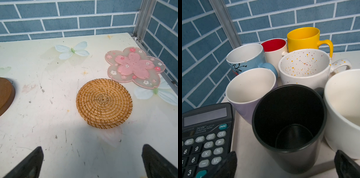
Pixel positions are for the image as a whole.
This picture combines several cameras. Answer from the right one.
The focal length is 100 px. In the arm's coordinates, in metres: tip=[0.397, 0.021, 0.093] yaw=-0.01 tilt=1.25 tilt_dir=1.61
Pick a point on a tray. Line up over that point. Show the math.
Tray: at (245, 146)
Spot straight below the gripper: (284, 154)
Gap right in the picture ≈ -0.083 m
Gap up in the picture ≈ 0.039 m
Picture right, in the arm's axes = (cos(yaw), sin(yaw)) = (cos(-0.01), sin(-0.01)) = (1.000, -0.010)
Picture up, in the arm's axes = (-sin(yaw), cos(yaw)) = (0.010, 1.000)
Move = gap right * picture right + gap up * picture up = -0.083 * (1.000, -0.010) + 0.039 * (0.010, 1.000) = (-0.083, 0.040) m
Target = tip + move = (0.397, 0.021) + (-0.083, 0.040) = (0.314, 0.061) m
Length of the move = sqrt((-0.083)^2 + 0.040^2) = 0.092 m
Lined up to begin with (within 0.02 m)? 0.092 >= 0.02, so no
